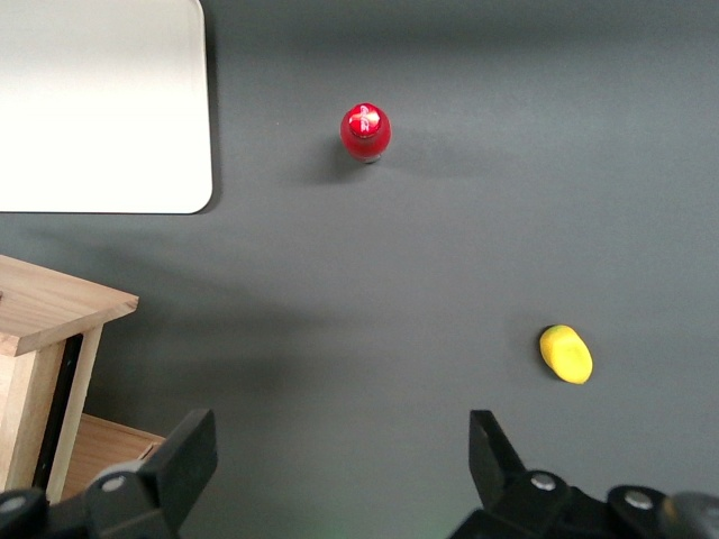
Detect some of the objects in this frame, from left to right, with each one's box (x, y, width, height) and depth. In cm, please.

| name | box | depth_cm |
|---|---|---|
| white board | [0, 0, 212, 213] | 54.2 |
| wooden cabinet | [0, 256, 138, 246] | 32.0 |
| red bottle | [340, 103, 51, 61] | 38.0 |
| yellow lemon | [539, 325, 54, 59] | 55.4 |

